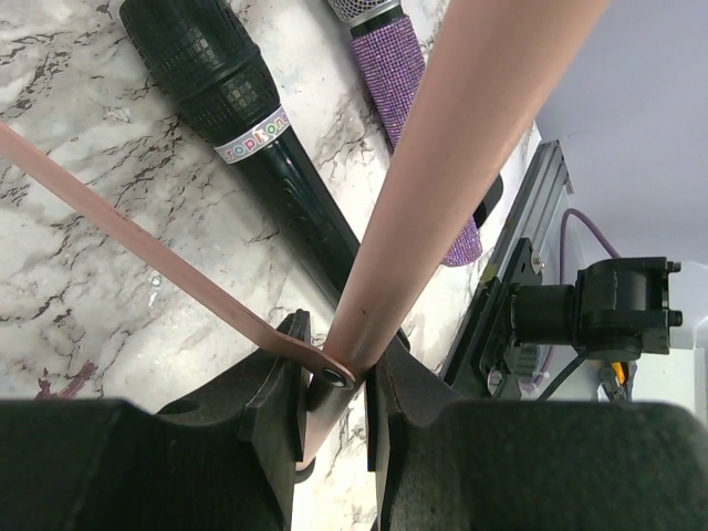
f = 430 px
The depth of the surface at x=251, y=218 is 22.5 cm.
Of the two, the surface at x=651, y=225 and the surface at x=62, y=285, the one nearest the camera is the surface at x=62, y=285.
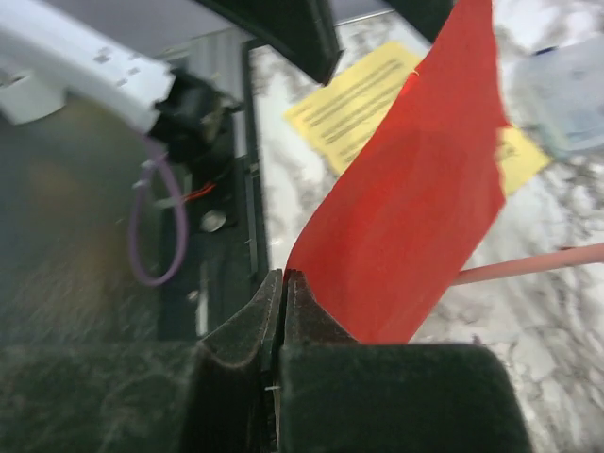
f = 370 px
The depth of the surface at x=90, y=190 is 56.3 cm.
Of the two, the surface at x=334, y=179 and the surface at x=400, y=151, the one nearest the camera is the surface at x=400, y=151.
